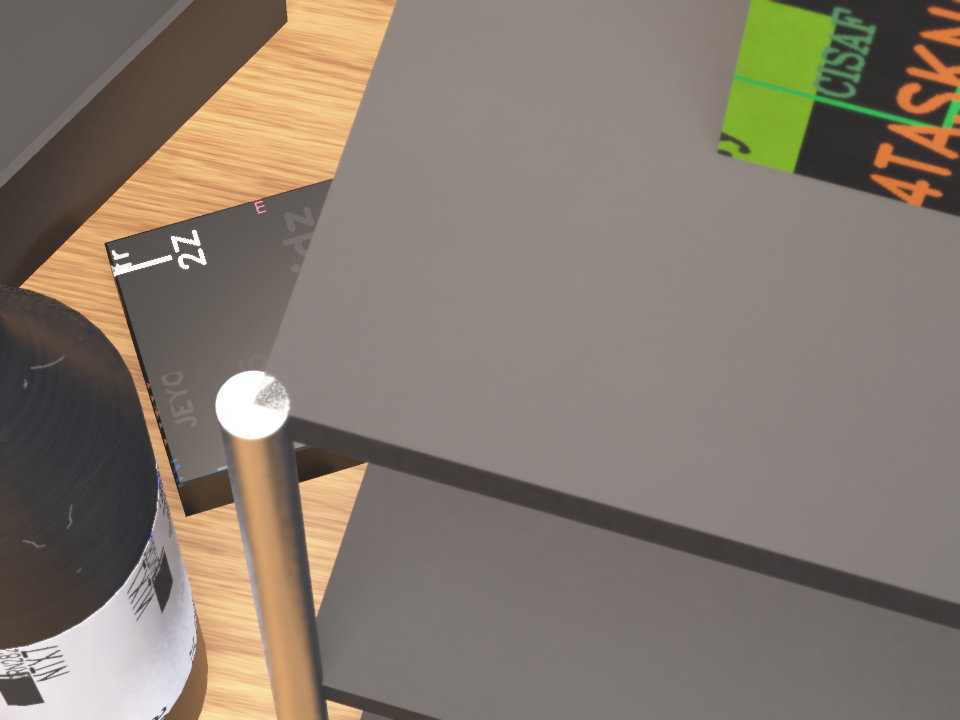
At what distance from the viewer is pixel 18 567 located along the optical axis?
0.543 meters

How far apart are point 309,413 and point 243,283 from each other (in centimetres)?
34.4

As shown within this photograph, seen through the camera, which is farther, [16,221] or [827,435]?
[16,221]

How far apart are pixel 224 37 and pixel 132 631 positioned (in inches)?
9.46

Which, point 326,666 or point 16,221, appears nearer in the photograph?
point 326,666

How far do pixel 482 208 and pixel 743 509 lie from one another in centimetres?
6.8

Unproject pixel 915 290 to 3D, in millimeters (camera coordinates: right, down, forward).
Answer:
(73, -12, 425)

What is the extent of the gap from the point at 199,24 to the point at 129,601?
0.762 ft

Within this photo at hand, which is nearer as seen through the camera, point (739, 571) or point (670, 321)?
point (670, 321)

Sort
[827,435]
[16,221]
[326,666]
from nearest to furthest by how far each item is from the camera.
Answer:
1. [827,435]
2. [326,666]
3. [16,221]

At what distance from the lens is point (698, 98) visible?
439mm

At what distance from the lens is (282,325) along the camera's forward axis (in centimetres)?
42.0

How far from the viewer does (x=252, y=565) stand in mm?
476

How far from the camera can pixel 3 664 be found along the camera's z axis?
0.590 metres

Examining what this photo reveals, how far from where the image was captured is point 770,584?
0.570m

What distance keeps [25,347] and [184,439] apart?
0.701 ft

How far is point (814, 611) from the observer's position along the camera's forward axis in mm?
568

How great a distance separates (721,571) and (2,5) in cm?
36.1

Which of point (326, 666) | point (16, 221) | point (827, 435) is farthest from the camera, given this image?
point (16, 221)

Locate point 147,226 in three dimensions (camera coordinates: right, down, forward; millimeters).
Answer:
(-104, -42, 791)

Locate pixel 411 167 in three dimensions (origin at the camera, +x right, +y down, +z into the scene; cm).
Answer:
(-1.2, -3.3, 43.2)

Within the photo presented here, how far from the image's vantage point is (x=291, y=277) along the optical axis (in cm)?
75.5

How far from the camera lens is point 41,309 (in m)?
0.546
